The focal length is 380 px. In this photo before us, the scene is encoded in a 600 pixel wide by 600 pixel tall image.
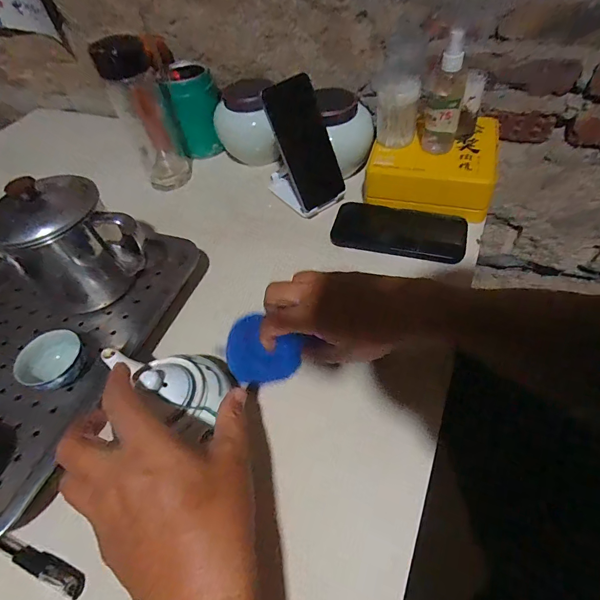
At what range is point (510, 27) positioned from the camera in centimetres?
47.8

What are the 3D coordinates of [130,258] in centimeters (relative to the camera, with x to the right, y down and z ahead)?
(-19.8, -4.9, 45.1)

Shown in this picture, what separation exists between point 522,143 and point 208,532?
0.655 meters

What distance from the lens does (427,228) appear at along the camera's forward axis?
1.755 feet

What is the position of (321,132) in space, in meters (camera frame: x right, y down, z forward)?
(0.029, -0.225, 0.508)

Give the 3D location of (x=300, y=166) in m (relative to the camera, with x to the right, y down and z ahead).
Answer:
(0.001, -0.179, 0.505)

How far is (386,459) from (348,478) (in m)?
0.039

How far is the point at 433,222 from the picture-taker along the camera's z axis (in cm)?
52.5

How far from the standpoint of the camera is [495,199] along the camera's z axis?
636 millimetres

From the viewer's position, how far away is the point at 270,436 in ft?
1.205

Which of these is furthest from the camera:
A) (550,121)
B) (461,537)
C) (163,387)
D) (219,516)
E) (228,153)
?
(228,153)

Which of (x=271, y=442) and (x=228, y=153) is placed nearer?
(x=271, y=442)

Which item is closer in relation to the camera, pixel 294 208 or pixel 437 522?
pixel 437 522

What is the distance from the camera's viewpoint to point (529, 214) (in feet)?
2.118

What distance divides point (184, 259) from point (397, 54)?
425 mm

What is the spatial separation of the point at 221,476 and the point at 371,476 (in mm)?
165

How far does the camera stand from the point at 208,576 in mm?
201

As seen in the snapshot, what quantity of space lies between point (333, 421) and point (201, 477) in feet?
0.538

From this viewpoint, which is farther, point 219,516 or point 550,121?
point 550,121

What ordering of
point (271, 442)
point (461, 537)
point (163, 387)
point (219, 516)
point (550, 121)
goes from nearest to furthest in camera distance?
point (219, 516), point (163, 387), point (271, 442), point (461, 537), point (550, 121)

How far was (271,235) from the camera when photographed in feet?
1.769

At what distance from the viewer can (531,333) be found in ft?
1.171

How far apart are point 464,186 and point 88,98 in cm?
81.1
